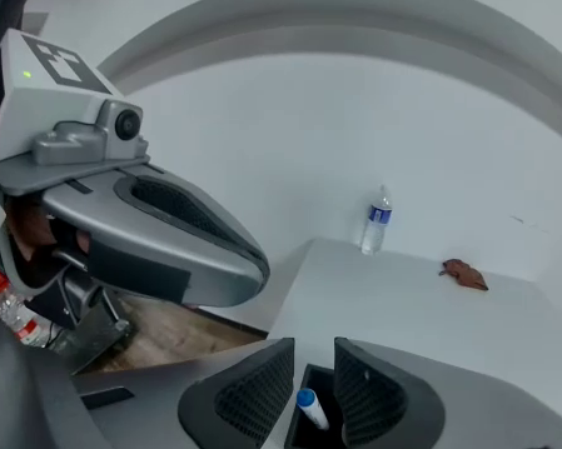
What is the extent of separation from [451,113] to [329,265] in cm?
52.2

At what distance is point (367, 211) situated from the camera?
20.68 inches

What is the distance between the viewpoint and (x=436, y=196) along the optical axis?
0.428 metres

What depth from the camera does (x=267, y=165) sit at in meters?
0.591

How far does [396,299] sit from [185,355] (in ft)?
3.590

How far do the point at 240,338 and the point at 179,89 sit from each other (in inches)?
46.58

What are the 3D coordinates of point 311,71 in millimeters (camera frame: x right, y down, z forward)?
(68, -413, 440)

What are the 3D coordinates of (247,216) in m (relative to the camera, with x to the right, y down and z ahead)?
(-0.123, -0.028, 0.693)

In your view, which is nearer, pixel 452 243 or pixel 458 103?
pixel 458 103

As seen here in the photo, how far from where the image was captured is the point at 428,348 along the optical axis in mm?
242

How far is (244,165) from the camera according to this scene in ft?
2.031

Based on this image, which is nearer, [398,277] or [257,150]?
[398,277]

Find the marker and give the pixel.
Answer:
(308, 403)

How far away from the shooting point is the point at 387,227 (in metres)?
0.516

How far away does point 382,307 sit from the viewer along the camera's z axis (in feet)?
1.131

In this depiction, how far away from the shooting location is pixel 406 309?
1.089 feet

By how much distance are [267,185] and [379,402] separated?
60.6cm

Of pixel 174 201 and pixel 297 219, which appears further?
pixel 297 219
